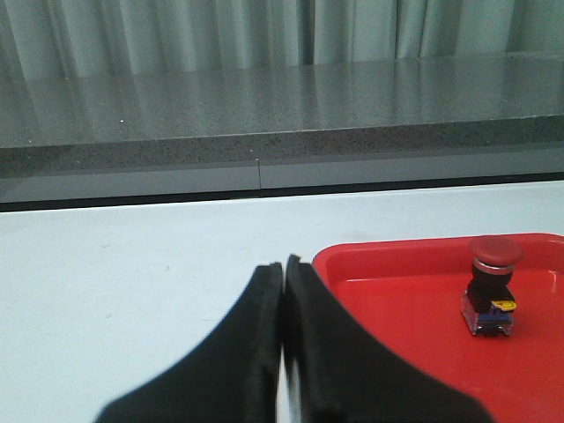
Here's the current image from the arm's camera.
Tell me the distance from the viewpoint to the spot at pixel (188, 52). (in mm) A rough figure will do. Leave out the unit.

1045

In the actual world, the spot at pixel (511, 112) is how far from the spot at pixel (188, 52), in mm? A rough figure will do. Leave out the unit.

735

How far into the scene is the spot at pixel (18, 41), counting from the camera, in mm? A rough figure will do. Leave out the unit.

1017

